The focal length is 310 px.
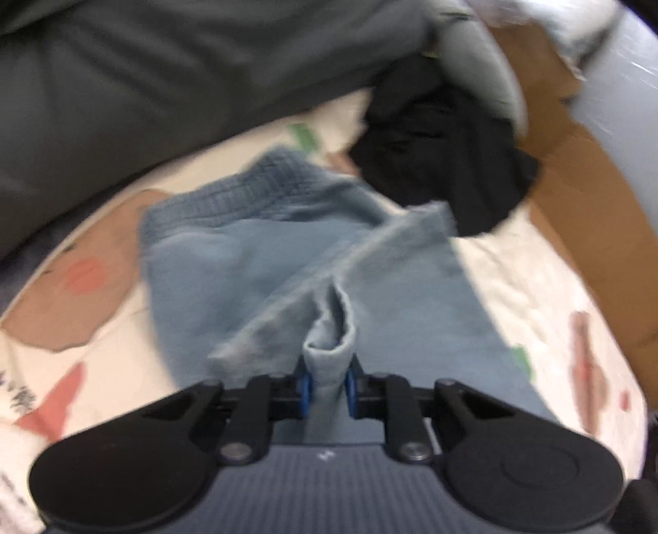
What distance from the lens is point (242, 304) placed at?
0.191 metres

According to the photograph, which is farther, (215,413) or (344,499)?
(215,413)

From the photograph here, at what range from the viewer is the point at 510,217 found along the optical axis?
0.364 meters

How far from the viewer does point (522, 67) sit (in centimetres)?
41.2

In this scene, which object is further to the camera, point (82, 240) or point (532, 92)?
point (532, 92)

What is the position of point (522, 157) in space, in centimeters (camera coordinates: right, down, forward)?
(27.8, -17.6, 34.2)

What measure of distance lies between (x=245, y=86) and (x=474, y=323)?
1.038ft

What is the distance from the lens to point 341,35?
24.9cm

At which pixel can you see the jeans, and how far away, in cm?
(287,263), 21.1 cm

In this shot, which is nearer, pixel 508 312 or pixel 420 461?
pixel 420 461

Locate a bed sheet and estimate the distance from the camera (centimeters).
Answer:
[103,349], 17.8 centimeters

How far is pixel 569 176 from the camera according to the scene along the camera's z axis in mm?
459

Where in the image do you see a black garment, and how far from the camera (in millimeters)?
(444, 164), 334 millimeters

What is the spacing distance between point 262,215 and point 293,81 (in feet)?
0.570

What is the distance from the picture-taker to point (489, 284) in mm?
328

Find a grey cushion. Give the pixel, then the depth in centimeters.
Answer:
(164, 74), 17.9 centimeters

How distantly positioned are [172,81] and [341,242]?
19.9 centimetres

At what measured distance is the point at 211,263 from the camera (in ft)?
0.604

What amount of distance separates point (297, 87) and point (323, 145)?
0.254 feet

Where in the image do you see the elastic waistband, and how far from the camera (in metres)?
(230, 197), 0.218 metres

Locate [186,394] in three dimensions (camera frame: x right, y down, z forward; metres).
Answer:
(-0.043, 0.034, 0.081)

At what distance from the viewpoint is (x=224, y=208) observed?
214mm
